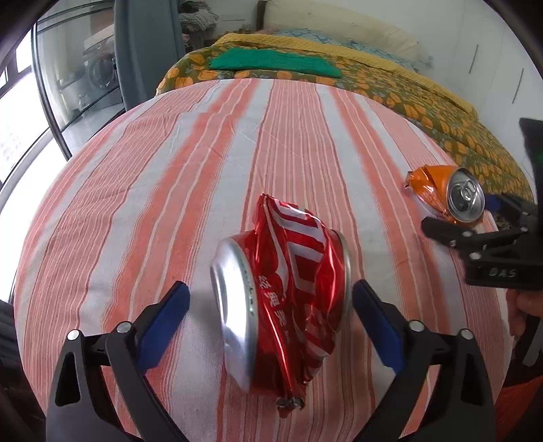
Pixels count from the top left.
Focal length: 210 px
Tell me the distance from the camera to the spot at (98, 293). 102 mm
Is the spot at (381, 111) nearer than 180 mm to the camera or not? no
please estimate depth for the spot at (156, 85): 1167 mm
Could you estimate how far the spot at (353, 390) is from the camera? 83 mm
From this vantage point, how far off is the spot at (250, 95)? 285 mm
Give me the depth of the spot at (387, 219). 157 mm
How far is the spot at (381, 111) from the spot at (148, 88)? 1630 mm
